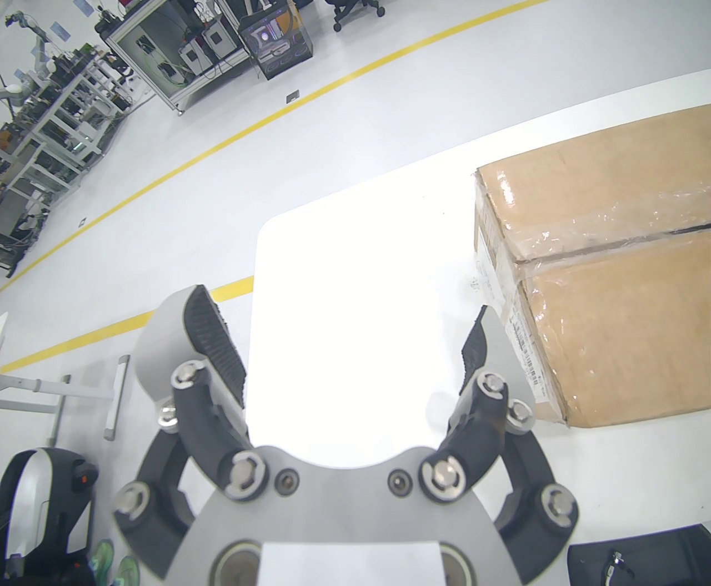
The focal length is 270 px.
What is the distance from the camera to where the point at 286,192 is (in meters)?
1.633

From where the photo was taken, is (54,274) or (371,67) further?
(54,274)

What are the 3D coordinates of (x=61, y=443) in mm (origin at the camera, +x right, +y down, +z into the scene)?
(-1856, 957, 1560)

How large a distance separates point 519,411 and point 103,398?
2.105 meters

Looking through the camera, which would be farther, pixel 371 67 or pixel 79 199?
pixel 79 199

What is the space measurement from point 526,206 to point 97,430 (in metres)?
2.247

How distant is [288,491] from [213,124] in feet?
10.441

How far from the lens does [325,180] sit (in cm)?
154.7

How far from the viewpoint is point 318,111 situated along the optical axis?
1.868m

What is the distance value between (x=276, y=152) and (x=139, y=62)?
213.3cm

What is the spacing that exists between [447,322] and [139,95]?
20.118 ft

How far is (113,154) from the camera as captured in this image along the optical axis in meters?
3.362

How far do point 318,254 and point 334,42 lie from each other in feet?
9.037

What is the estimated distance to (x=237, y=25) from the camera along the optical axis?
7.242 feet

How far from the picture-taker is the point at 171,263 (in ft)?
5.946

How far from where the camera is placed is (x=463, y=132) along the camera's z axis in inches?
51.50

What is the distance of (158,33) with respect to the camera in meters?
2.334

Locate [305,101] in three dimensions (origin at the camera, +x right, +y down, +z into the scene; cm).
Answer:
(-31.4, -149.6, 198.6)

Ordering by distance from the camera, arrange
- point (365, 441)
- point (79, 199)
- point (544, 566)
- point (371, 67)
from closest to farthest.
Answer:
point (544, 566)
point (365, 441)
point (371, 67)
point (79, 199)

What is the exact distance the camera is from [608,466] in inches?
10.05

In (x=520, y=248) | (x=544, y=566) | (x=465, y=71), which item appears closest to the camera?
(x=544, y=566)

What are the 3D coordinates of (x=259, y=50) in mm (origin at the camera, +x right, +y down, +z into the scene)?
(-755, -2146, 2189)

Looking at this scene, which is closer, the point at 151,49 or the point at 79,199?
the point at 151,49
